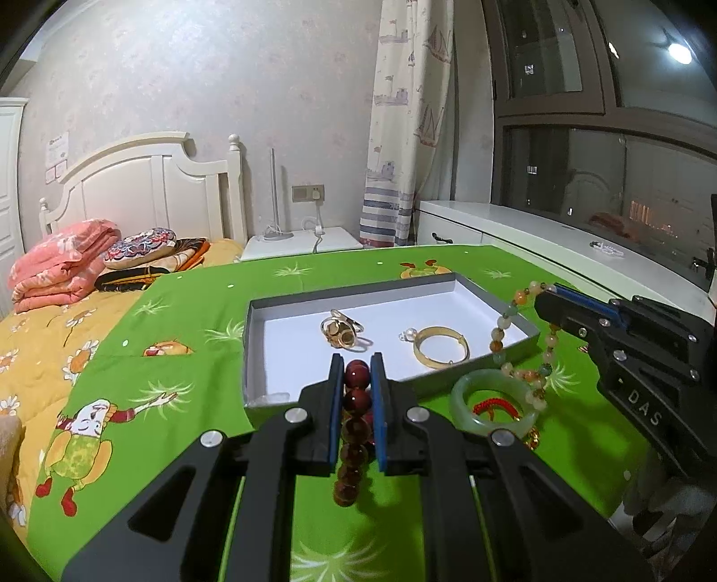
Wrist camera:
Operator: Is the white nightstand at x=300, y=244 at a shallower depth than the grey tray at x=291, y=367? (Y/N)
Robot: N
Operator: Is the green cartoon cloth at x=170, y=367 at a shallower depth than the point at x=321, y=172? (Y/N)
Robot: Y
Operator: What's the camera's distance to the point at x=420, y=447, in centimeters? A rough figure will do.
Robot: around 7 centimeters
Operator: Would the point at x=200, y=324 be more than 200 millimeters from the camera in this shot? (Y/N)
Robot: Y
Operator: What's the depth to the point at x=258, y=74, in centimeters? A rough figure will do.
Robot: around 104 centimeters
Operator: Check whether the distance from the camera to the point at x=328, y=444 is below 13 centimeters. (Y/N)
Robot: Y
